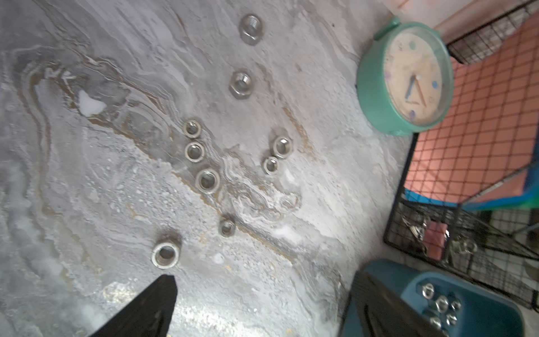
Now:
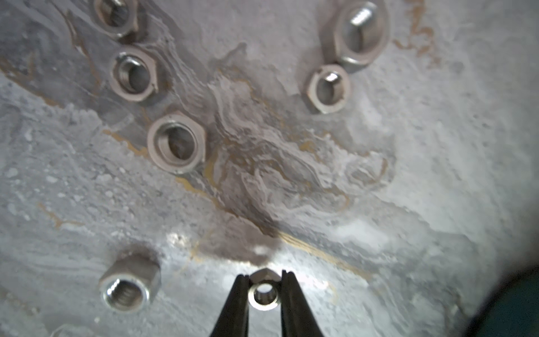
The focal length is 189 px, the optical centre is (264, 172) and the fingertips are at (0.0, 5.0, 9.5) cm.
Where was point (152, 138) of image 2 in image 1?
[198, 177]
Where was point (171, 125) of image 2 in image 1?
[206, 172]
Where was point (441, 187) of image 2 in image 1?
[323, 212]
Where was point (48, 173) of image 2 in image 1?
[137, 189]
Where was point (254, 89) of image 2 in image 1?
[241, 161]
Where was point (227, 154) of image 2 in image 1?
[226, 188]
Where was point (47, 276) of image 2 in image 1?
[116, 247]
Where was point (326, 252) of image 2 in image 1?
[270, 243]
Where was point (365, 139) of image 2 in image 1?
[288, 187]
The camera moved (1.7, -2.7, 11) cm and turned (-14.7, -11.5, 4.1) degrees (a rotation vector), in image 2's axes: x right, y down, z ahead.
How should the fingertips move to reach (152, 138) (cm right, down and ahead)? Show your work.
In image 1: (198, 177)
Lens distortion: small
Corrected for the turn = (198, 177) rotated by (14.7, 11.5, -4.1) degrees = (236, 132)
Shift in x = 236 - 152 = 84 px
Pixels from centre = 236 - 264 = -28 px
Depth = (focal length * move right - pixels from centre * move ahead) / shift = (189 * 1.7 - (-28) * 11) / 84 = (321.3 - (-308)) / 84 = 629.3 / 84 = 7.5 cm
Right of the camera ≈ -4.5 cm
Down from the camera ≈ -1.2 cm
Offset = (right, down, depth) - fingertips = (-4.5, -1.2, 7.5) - (0.0, 5.0, 9.5) = (-4.5, -6.2, -2.0) cm
Between the fingers? no
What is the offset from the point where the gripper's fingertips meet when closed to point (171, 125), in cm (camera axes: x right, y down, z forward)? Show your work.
In image 1: (206, 172)
Lens distortion: small
Corrected for the turn = (206, 172) rotated by (14.7, 11.5, -4.1) degrees = (243, 126)
Shift in x = 243 - 171 = 72 px
Pixels from centre = 243 - 264 = -21 px
Depth = (focal length * move right - pixels from centre * move ahead) / shift = (189 * 1.7 - (-21) * 11) / 72 = (321.3 - (-231)) / 72 = 552.3 / 72 = 7.7 cm
Right of the camera = (x - centre x) * depth / focal length = (171 - 264) * 7.7 / 189 = -3.8 cm
Down from the camera = (y - centre y) * depth / focal length = (125 - 172) * 7.7 / 189 = -1.9 cm
Offset = (right, down, depth) - fingertips = (-3.8, -1.9, 7.7) - (0.0, 5.0, 9.5) = (-3.8, -6.9, -1.8) cm
Between the fingers? no
